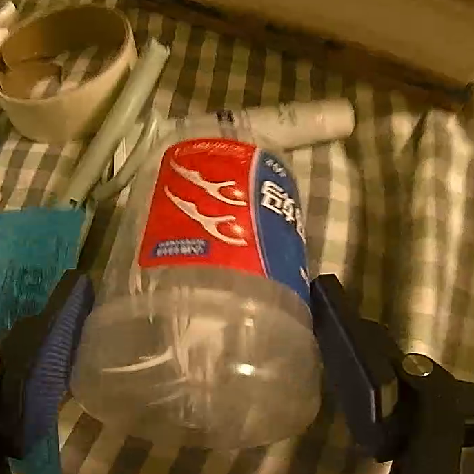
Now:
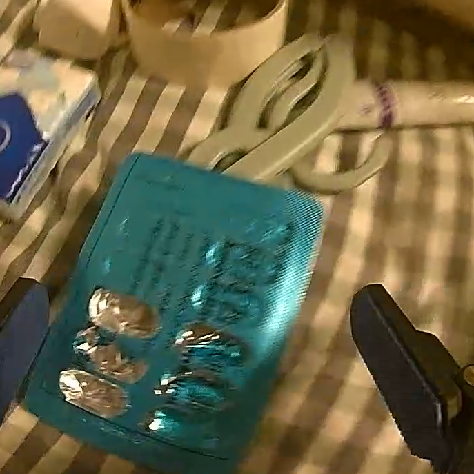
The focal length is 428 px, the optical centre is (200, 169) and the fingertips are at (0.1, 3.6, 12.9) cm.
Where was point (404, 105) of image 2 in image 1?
[252, 131]
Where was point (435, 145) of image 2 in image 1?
[294, 168]
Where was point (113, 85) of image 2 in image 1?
out of view
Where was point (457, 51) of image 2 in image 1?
[325, 62]
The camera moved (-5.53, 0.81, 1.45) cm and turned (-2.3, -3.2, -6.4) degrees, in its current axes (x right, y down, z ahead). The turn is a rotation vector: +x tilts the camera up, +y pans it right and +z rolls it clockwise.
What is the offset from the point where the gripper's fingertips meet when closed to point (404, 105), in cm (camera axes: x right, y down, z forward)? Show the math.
Same point in image 1: (252, 131)
Lens distortion: too large to triangulate
Estimated depth ≈ 17.6 cm
Right of the camera ≈ 9.3 cm
Down from the camera ≈ -2.9 cm
From the fingertips = (right, down, depth) - fingertips = (9.3, -2.9, 17.6) - (0.1, 3.6, 12.9) = (9.2, -6.5, 4.7) cm
Between the fingers? no
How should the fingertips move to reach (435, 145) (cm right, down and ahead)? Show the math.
Same point in image 1: (294, 168)
Lens distortion: too large to triangulate
Estimated depth ≈ 17.4 cm
Right of the camera ≈ 10.8 cm
Down from the camera ≈ -1.1 cm
From the fingertips = (right, down, depth) - fingertips = (10.8, -1.1, 17.4) - (0.1, 3.6, 12.9) = (10.7, -4.7, 4.5) cm
Between the fingers? no
